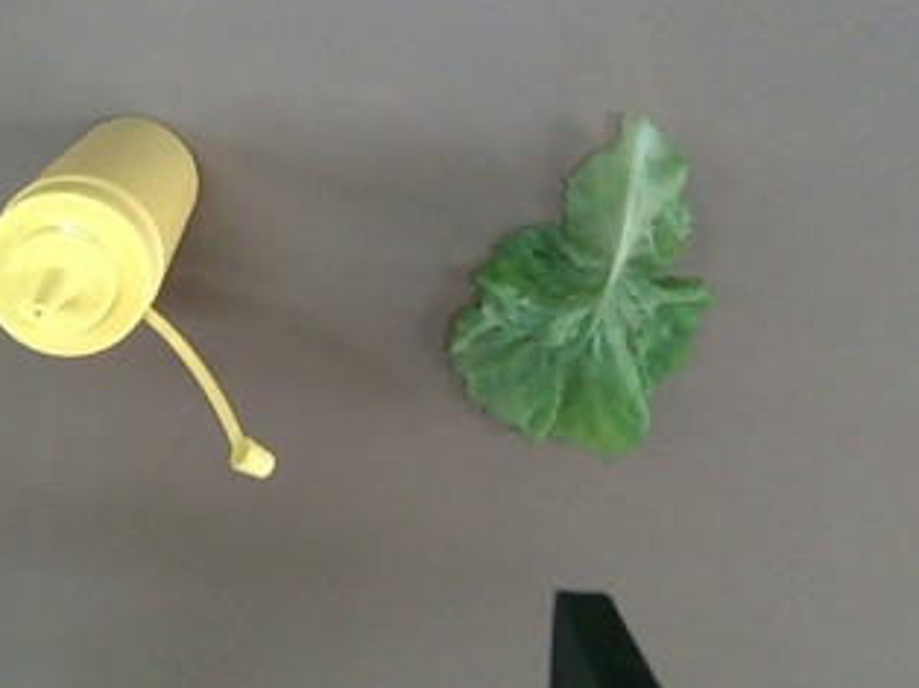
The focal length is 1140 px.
To grasp the green lettuce leaf located at (580, 320), what opening width is needed (centimetres)? Round it.
11

How far back from the lens is the yellow squeeze bottle located at (80, 247) (centimetres)? Round it.
39

From end to end, how long is the green lettuce leaf located at (580, 320) (centimetres)? Round it.
16

Please report the distance between the lens and the green lettuce leaf located at (580, 320). Answer in centimetres. Round it.
55

